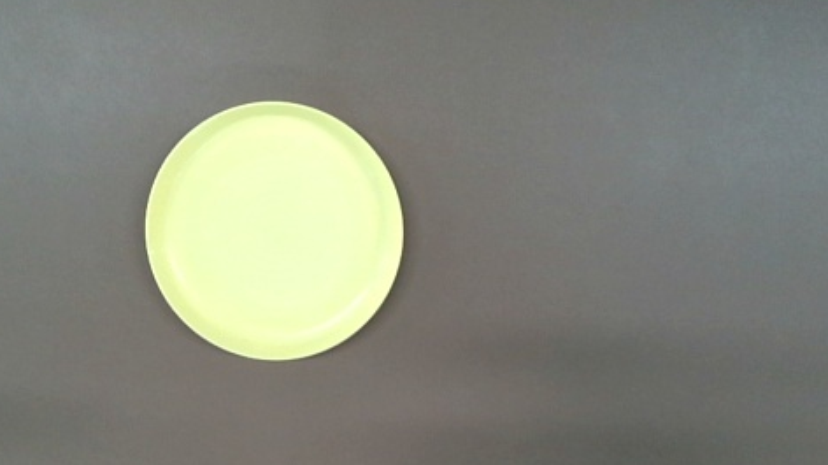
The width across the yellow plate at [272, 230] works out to 19 centimeters.
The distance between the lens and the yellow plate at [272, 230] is 50 centimeters.
